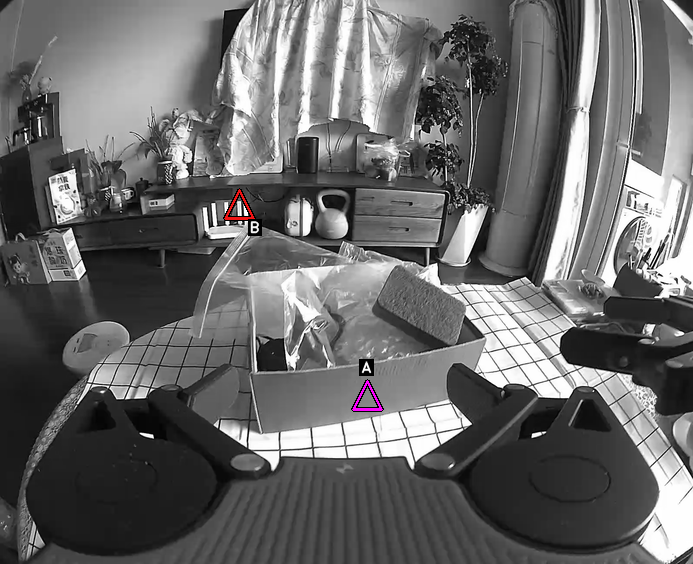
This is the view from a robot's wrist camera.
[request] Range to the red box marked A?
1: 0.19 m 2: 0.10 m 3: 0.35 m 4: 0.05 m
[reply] 3
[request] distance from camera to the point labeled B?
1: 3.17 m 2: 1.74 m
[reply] 2
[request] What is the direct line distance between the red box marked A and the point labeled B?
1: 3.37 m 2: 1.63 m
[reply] 2
